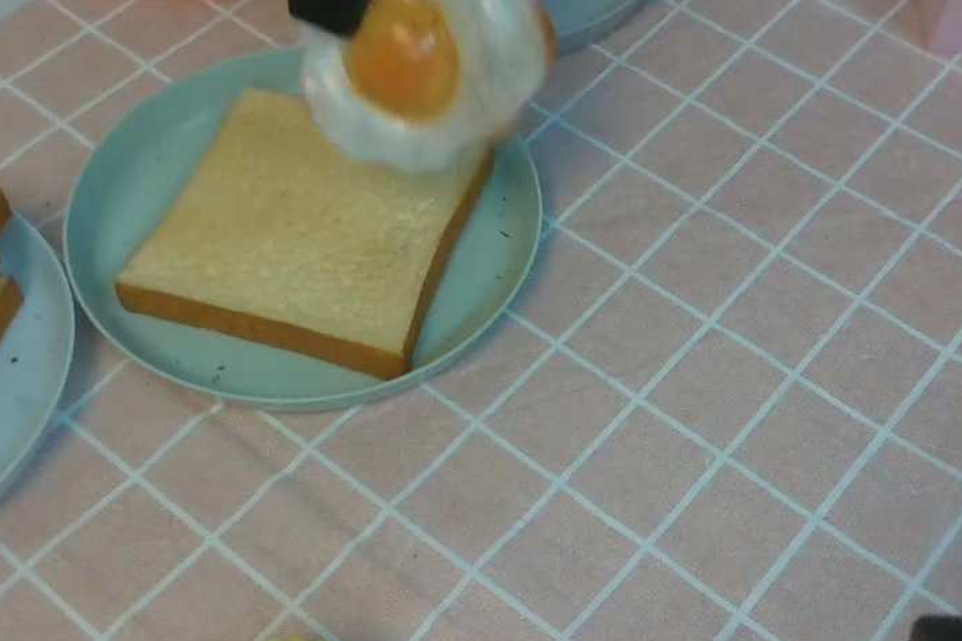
Can you estimate how wide the orange yolk located at (403, 63) actually is?
Options: 6 cm | 4 cm | 11 cm | 2 cm
Answer: 4 cm
Estimate the camera's range to the mint-green plate located at (142, 161).
Options: 53 cm | 97 cm | 180 cm
Answer: 53 cm
distance from camera to the orange yolk located at (403, 63)?
Options: 41 cm | 25 cm
Answer: 41 cm
